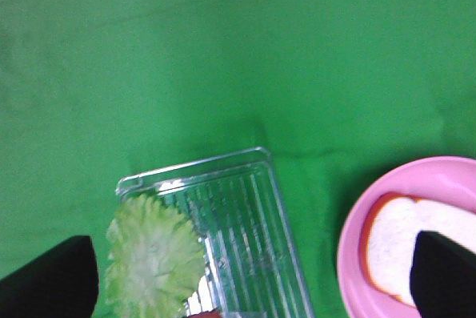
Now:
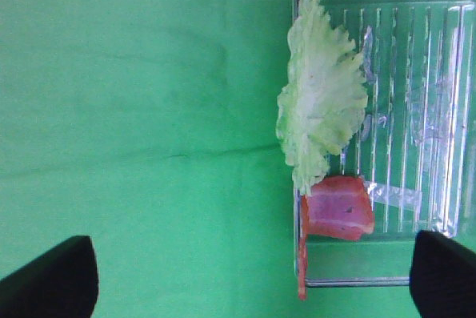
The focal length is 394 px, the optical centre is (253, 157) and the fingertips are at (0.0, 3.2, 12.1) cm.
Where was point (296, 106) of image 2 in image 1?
[129, 275]
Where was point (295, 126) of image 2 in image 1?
[130, 289]
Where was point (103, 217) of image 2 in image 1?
out of view
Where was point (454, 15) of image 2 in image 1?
[249, 181]
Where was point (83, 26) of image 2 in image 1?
out of view
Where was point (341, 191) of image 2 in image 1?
out of view
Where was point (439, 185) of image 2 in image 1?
[276, 303]
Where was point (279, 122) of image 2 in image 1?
[108, 293]
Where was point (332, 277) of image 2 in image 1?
out of view
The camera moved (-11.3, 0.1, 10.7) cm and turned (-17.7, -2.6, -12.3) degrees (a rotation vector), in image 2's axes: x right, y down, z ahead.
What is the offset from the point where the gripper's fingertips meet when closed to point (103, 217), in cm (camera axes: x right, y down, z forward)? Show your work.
In image 1: out of view, so can't triangulate
Estimated depth ≈ 30.0 cm
Right of the camera = (x - centre x) · depth / focal length = (103 - 253) · 30.0 / 394 = -11.4 cm
Down from the camera = (y - centre y) · depth / focal length = (217 - 157) · 30.0 / 394 = 4.6 cm
Offset = (right, down, depth) - fingertips = (-11.4, 4.6, 30.0) - (0.0, 3.2, 12.1) = (-11.4, 1.4, 17.9) cm
Between the fingers? no
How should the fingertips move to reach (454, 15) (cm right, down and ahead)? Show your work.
In image 1: (249, 181)
Lens distortion: small
Without the rotation = (249, 181) rotated by (17.7, 2.6, 12.3) degrees = (275, 59)
Disparity in x = 275 - 454 = -179 px
Pixels from centre = 275 - 253 = 22 px
Depth = (focal length · move right - pixels from centre · move ahead) / disparity = (394 · (-11.3) - 22 · 10.7) / (-179) = (-4452.2 - 235.4) / (-179) = -4687.6 / (-179) = 26.2 cm
Right of the camera ≈ 13.3 cm
Down from the camera ≈ -9.3 cm
Offset = (right, down, depth) - fingertips = (13.3, -9.3, 26.2) - (0.0, 3.2, 12.1) = (13.3, -12.5, 14.1) cm
Between the fingers? no
